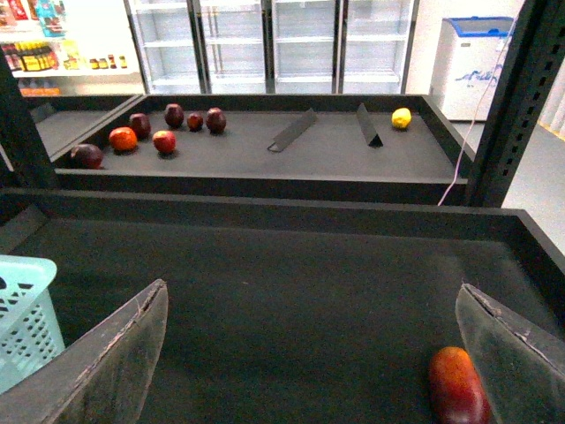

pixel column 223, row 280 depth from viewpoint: 0.685 metres.
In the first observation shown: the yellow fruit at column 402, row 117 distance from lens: 1.293 metres.
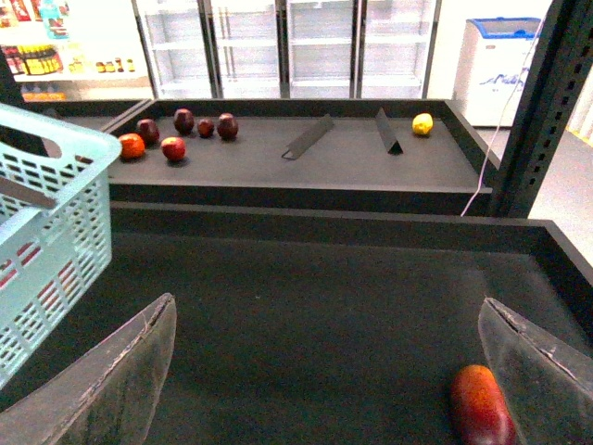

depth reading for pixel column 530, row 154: 0.675 metres.
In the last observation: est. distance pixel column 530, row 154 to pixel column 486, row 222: 0.152 metres.
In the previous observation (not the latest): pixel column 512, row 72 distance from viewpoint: 0.622 metres.
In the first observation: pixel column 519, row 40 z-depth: 0.597 metres.
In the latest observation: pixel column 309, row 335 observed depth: 0.601 metres.
